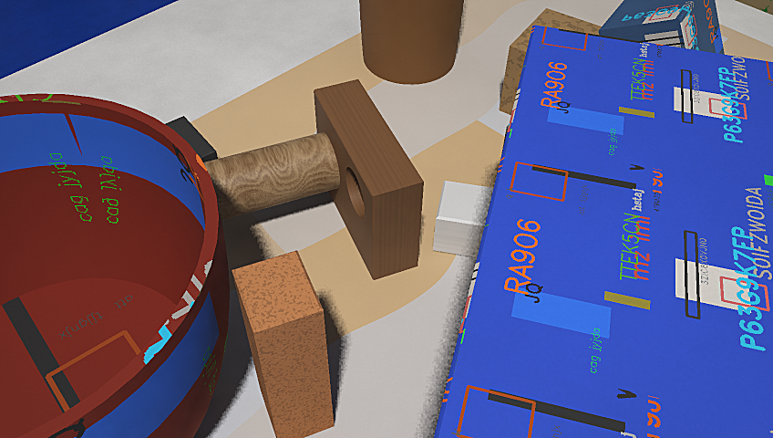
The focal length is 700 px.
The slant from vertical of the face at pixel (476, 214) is 90 degrees.
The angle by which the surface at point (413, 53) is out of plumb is 3 degrees.
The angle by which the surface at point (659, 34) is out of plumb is 0 degrees.
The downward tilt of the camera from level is 47 degrees.
